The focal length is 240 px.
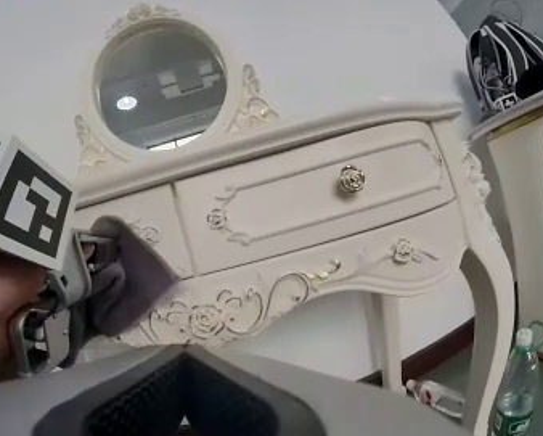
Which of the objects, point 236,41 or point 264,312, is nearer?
point 264,312

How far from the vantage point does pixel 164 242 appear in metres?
0.263

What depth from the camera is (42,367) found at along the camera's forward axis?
0.326 ft

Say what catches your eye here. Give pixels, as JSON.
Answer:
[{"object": "bottle", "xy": [513, 393]}]

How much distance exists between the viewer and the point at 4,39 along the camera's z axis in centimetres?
53.0

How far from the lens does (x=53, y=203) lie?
0.350 ft

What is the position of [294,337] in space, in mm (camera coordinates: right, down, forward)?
(81, 339, 686)

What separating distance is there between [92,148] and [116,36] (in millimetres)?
474

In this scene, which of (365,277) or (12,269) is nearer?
(12,269)

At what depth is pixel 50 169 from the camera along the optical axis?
10.6cm

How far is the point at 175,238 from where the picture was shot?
10.53 inches

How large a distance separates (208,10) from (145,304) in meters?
1.033

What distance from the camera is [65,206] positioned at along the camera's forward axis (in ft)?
0.381

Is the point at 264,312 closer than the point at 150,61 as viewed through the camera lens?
Yes

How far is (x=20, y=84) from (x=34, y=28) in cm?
34.2

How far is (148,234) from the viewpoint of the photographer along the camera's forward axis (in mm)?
258

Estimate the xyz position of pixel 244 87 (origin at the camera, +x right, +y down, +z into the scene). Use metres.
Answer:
(-0.063, -0.407, 0.722)

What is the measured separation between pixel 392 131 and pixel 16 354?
0.445 meters
